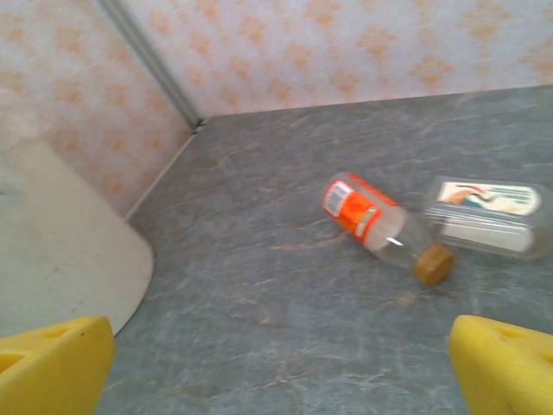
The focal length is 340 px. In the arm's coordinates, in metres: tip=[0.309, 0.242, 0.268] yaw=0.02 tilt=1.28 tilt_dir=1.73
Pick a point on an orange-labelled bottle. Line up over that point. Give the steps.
Orange-labelled bottle: at (368, 212)
Spot straight below the gripper: below the image
Gap right in the image ≈ 0.016 m
Gap up in the image ≈ 0.207 m
Image right, in the arm's axes = (cos(yaw), sin(yaw)) = (cos(0.02), sin(0.02)) = (1.000, 0.020)
Image up, in the arm's axes = (-sin(yaw), cos(yaw)) = (-0.020, 1.000)
Move = gap right × image right + gap up × image up = 0.016 × (1.000, 0.020) + 0.207 × (-0.020, 1.000) = (0.012, 0.207) m
Target = tip + move = (0.309, 0.242) + (0.012, 0.207) = (0.321, 0.449) m
Length of the move = √(0.012² + 0.207²) = 0.207 m
Lined up before moving (within 0.02 m)? 0.207 ≥ 0.02, so no
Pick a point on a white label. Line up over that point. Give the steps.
White label: at (487, 233)
Spot straight below the gripper: below the image
Gap right in the image ≈ 0.112 m
Gap up in the image ≈ 0.159 m
Image right, in the arm's axes = (cos(yaw), sin(yaw)) = (cos(0.02), sin(0.02)) = (1.000, 0.020)
Image up, in the arm's axes = (-sin(yaw), cos(yaw)) = (-0.020, 1.000)
Move = gap right × image right + gap up × image up = 0.112 × (1.000, 0.020) + 0.159 × (-0.020, 1.000) = (0.109, 0.161) m
Target = tip + move = (0.309, 0.242) + (0.109, 0.161) = (0.418, 0.403) m
Length of the move = √(0.109² + 0.161²) = 0.194 m
Lined up before moving (within 0.02 m)? 0.194 ≥ 0.02, so no
